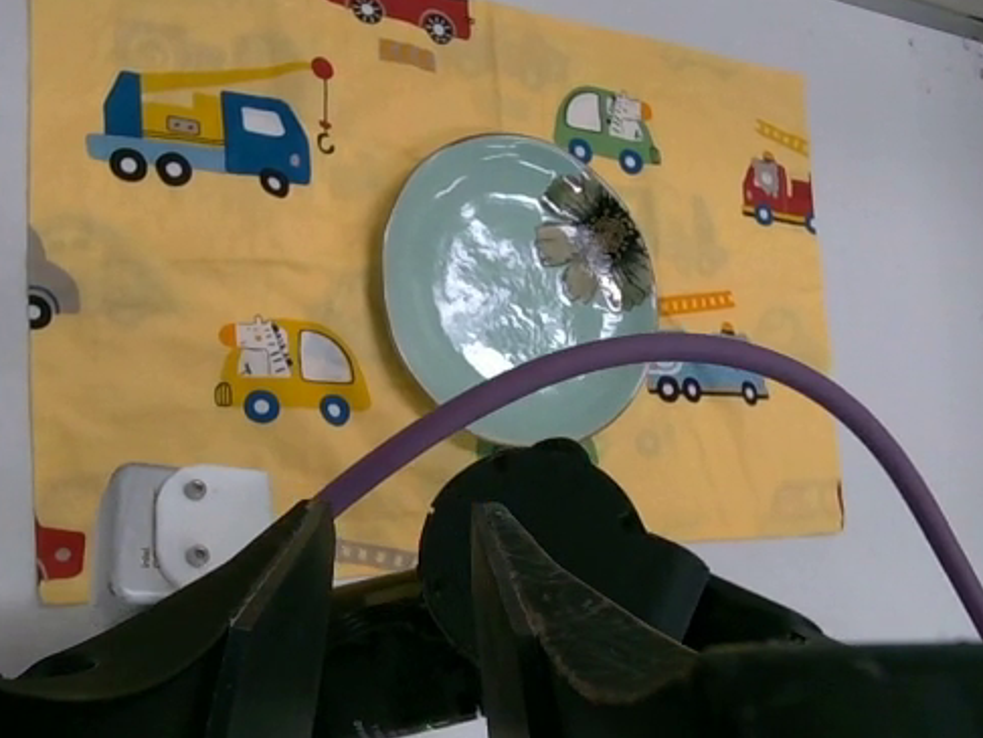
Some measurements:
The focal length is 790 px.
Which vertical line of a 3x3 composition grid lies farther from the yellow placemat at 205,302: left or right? right
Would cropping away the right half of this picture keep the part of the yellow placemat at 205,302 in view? yes
